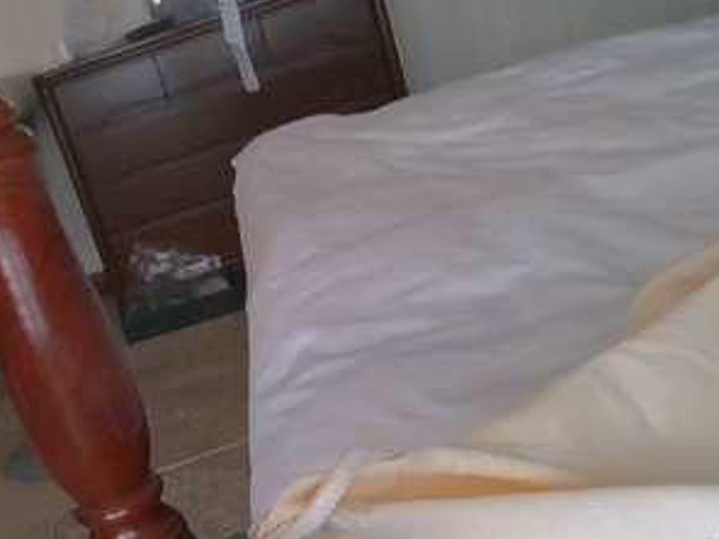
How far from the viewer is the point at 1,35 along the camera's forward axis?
3504 mm

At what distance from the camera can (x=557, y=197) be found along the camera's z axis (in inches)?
34.27

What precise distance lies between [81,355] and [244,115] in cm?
259.3

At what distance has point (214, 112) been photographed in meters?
3.209

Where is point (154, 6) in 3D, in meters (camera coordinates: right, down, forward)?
(-0.711, -0.908, 3.305)

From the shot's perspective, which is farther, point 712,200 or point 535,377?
point 712,200

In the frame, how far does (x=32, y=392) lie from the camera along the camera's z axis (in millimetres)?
696

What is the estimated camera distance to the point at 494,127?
53.02 inches

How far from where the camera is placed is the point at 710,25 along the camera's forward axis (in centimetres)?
172.9

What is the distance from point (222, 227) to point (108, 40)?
2.425 feet

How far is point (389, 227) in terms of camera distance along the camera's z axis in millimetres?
948

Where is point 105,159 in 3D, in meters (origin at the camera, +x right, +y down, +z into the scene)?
(-0.859, -0.375, 3.189)

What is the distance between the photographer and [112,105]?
3.150 metres

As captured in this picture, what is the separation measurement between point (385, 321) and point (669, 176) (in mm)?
296

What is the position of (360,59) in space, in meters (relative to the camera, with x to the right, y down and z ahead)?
(-0.007, -0.686, 3.248)

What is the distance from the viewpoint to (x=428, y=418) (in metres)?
0.543

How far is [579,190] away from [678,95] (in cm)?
39.9

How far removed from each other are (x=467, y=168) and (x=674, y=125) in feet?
0.746

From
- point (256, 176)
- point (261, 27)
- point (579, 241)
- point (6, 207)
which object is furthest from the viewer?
point (261, 27)

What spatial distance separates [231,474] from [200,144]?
155.7 cm

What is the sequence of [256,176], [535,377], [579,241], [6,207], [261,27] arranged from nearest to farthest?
[535,377]
[6,207]
[579,241]
[256,176]
[261,27]
